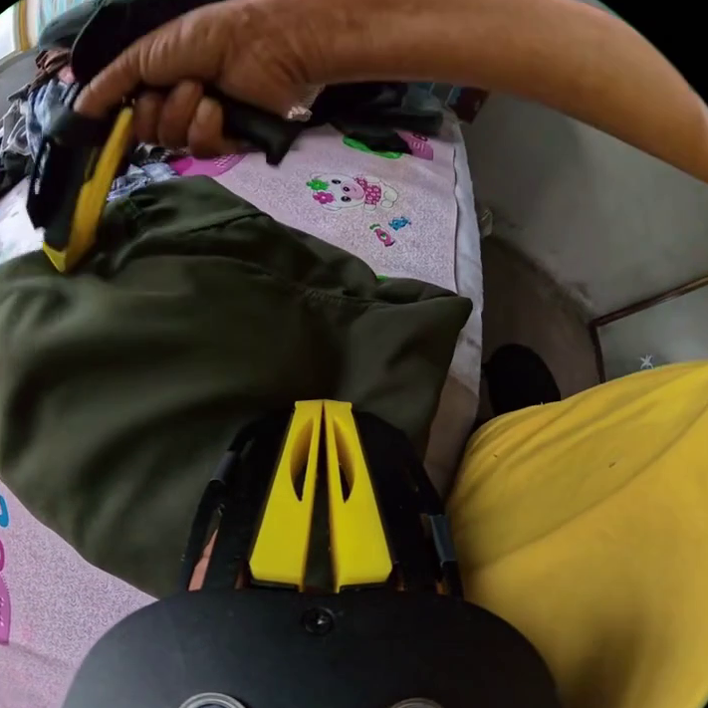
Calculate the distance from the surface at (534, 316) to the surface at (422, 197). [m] around 1.749 m
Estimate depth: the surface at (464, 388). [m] around 0.346 m
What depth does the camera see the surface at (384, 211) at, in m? around 0.446 m
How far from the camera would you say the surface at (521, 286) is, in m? around 1.891 m
